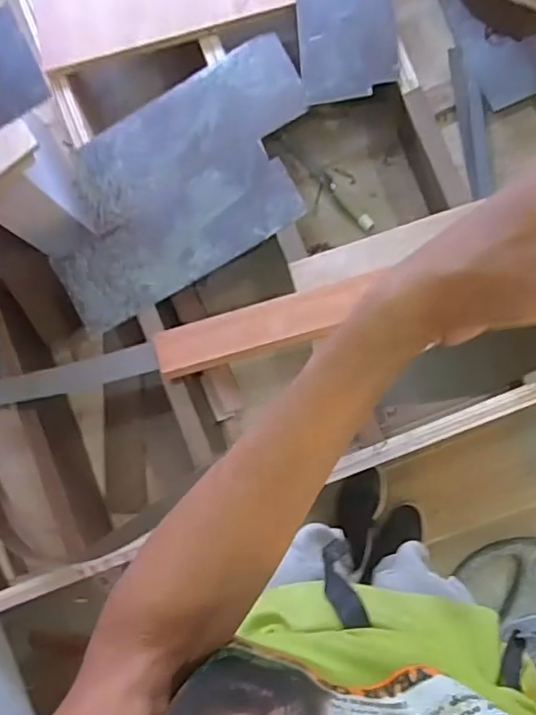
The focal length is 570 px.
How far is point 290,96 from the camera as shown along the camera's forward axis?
1119 millimetres

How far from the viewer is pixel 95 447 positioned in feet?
4.12

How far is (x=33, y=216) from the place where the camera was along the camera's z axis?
1.21 metres

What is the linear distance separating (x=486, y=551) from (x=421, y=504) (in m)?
0.19

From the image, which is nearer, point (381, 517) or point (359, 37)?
point (359, 37)

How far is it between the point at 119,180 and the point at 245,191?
25.5 centimetres

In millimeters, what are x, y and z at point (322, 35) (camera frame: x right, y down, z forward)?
(101, -561, 1127)

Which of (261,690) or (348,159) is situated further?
(348,159)

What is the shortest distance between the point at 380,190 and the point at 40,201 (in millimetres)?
669

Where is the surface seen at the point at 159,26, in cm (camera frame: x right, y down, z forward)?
(-19.7, -60.3, 120.1)

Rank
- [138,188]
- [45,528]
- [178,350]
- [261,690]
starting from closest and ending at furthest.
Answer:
[261,690] < [178,350] < [138,188] < [45,528]

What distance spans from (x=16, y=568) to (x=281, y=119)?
105.0 centimetres

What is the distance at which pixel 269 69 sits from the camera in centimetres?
113.7

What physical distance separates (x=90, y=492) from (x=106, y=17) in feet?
3.04

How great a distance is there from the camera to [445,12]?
4.134 feet

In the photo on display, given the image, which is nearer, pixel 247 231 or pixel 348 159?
pixel 247 231

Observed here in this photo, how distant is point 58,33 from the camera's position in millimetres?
1237

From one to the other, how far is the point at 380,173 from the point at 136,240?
0.51 metres

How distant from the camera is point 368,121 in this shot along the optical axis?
4.021 ft

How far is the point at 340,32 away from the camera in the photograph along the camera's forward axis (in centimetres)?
111.9

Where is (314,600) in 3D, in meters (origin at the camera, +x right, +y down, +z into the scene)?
(0.042, 0.218, 0.474)

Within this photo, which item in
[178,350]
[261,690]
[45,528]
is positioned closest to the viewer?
[261,690]

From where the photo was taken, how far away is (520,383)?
0.97 metres
